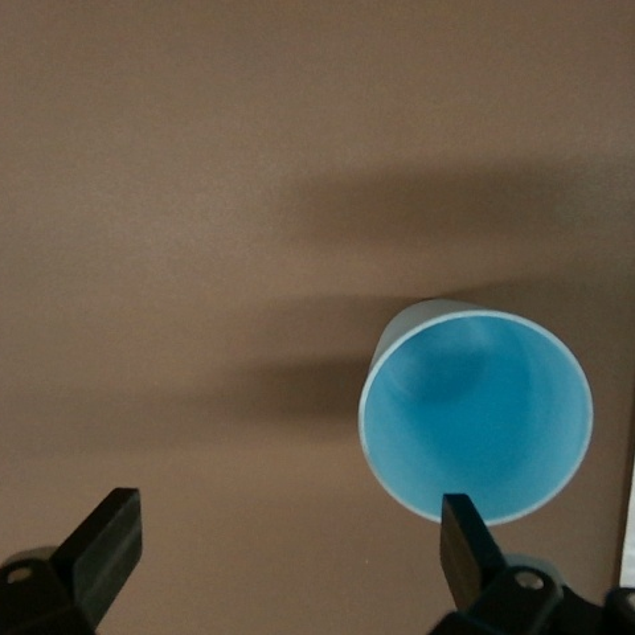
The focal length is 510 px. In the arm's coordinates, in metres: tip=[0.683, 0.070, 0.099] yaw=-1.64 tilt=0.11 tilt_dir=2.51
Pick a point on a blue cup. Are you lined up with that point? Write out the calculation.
Blue cup: pixel (476, 406)
Where the gripper would land: (315, 411)
Gap right in the image ≈ 0.079 m
Gap up in the image ≈ 0.006 m
Image right, in the arm's axes = (cos(yaw), sin(yaw)) = (cos(-1.64), sin(-1.64)) = (-0.069, -0.998)
Image up, in the arm's axes = (-sin(yaw), cos(yaw)) = (0.998, -0.069)
Move = gap right × image right + gap up × image up = 0.079 × (-0.069, -0.998) + 0.006 × (0.998, -0.069) = (0.001, -0.079) m
Target = tip + move = (0.683, 0.070) + (0.001, -0.079) = (0.684, -0.009) m
Distance to move = √(0.001² + (-0.079)²) = 0.079 m
Lined up (within 0.02 m)? 0.079 ≥ 0.02, so no
